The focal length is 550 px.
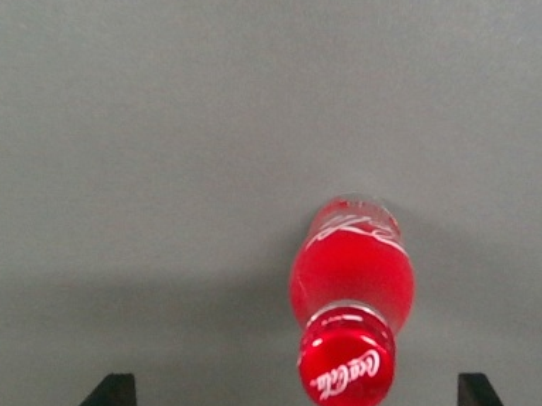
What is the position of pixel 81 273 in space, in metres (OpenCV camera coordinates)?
(-0.117, 0.044, 0.353)

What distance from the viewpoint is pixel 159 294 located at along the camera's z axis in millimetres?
348

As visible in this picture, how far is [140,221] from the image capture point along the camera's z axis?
343 mm

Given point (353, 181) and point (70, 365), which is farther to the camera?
point (70, 365)

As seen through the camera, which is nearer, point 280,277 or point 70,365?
point 280,277

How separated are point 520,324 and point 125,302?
245 millimetres

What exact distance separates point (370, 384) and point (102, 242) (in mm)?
228

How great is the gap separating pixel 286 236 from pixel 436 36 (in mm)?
147

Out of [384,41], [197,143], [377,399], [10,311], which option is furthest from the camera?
[10,311]

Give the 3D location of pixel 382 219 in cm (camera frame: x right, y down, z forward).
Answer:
(5.8, 0.9, 27.7)

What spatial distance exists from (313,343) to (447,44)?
0.209 metres

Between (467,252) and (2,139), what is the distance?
291mm

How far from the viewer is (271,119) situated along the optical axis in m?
0.323

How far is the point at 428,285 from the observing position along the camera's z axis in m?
0.325

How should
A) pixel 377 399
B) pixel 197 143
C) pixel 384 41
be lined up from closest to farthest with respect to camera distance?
pixel 377 399 → pixel 384 41 → pixel 197 143

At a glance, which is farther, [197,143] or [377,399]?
[197,143]

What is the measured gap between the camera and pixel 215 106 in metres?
0.327

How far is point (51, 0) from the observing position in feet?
1.084

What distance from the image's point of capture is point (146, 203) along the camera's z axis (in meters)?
0.341

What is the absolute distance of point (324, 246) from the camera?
0.232 metres

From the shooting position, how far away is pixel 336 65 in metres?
0.314

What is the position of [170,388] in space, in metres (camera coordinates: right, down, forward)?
(-0.063, 0.119, 0.357)

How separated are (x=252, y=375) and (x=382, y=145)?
16.6 centimetres
